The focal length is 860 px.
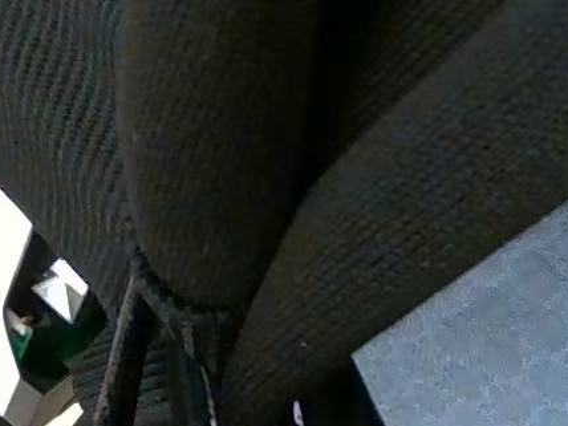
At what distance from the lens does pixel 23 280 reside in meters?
0.72

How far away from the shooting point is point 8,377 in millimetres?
709

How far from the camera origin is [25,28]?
0.412ft

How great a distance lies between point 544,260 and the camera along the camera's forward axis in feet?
0.40

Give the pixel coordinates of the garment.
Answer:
(216, 76)

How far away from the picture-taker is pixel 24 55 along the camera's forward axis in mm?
127
